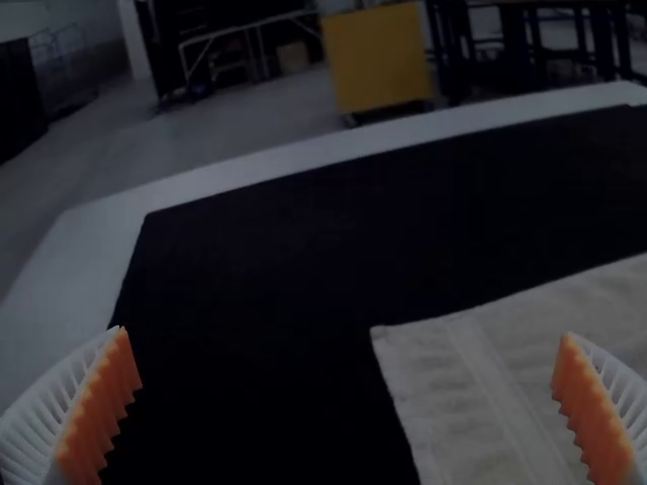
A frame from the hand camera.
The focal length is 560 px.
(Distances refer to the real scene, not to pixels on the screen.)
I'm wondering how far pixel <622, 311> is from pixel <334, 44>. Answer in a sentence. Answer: In the real scene, pixel <334, 44> and pixel <622, 311> are separated by 368 centimetres, point to point.
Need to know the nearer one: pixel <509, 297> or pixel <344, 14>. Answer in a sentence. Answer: When pixel <509, 297> and pixel <344, 14> are compared by distance to the camera, the closer is pixel <509, 297>.
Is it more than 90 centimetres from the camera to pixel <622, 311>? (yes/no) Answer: No.
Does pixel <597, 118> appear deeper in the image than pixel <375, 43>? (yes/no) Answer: No.
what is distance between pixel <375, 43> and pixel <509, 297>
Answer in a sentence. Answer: Pixel <509, 297> lies at a distance from pixel <375, 43> of about 364 centimetres.
